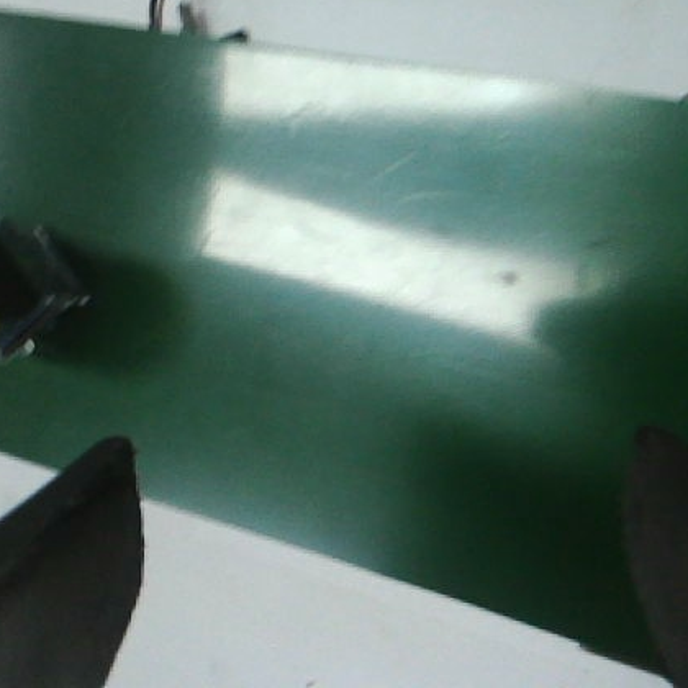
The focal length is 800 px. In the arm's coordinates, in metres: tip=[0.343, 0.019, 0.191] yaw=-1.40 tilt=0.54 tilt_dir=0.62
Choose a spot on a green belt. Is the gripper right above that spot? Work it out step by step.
Green belt: pixel (402, 313)
Where the gripper would land: (497, 437)
Gap right in the picture ≈ -0.024 m
Gap up in the picture ≈ 0.035 m
Picture right, in the arm's axes = (cos(yaw), sin(yaw)) = (cos(-1.40), sin(-1.40)) = (0.170, -0.985)
Picture up, in the arm's axes = (-sin(yaw), cos(yaw)) = (0.985, 0.170)
Move = gap right × picture right + gap up × picture up = -0.024 × (0.170, -0.985) + 0.035 × (0.985, 0.170) = (0.030, 0.030) m
New position = tip + move = (0.343, 0.019) + (0.030, 0.030) = (0.373, 0.049) m
Distance to move = √(0.030² + 0.030²) = 0.042 m
Lined up (within 0.02 m)? 0.042 ≥ 0.02, so no
